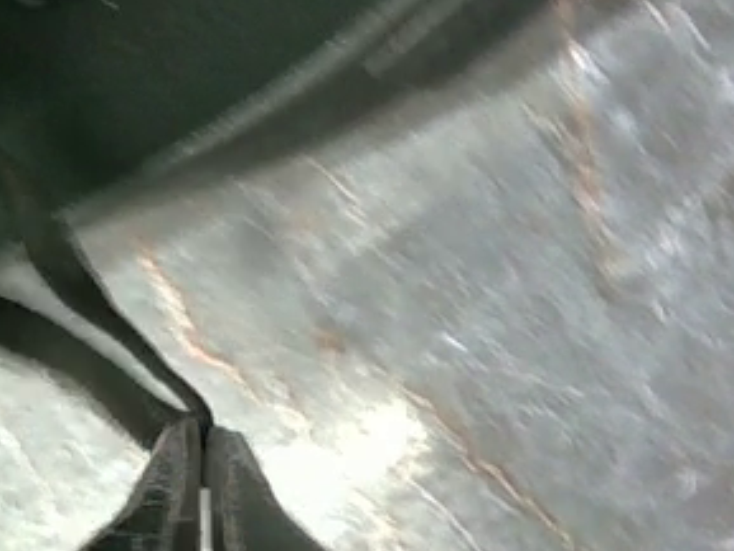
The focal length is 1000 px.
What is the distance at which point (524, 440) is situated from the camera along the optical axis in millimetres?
175

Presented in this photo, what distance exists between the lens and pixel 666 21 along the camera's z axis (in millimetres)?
157

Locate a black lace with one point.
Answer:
(77, 364)

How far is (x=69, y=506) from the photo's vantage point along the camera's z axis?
0.208m

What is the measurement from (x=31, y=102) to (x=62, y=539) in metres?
0.107

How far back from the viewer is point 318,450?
187 mm

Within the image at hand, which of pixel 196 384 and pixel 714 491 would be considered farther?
pixel 196 384

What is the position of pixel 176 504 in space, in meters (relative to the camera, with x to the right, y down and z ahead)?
(-0.021, 0.026, 0.109)

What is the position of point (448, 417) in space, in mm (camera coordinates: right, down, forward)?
(14, 25, 178)

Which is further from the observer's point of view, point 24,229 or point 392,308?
point 392,308

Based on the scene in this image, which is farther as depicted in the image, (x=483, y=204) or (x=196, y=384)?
(x=196, y=384)

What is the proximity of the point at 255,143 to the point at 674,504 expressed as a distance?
9.0cm

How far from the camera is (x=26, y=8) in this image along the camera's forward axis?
14.0 cm

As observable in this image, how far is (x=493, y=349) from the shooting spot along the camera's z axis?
17.3cm

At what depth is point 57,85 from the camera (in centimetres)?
14.7

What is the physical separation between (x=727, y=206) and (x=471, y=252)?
3.9 cm

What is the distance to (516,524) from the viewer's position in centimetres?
17.7

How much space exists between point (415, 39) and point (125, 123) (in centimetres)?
4.5
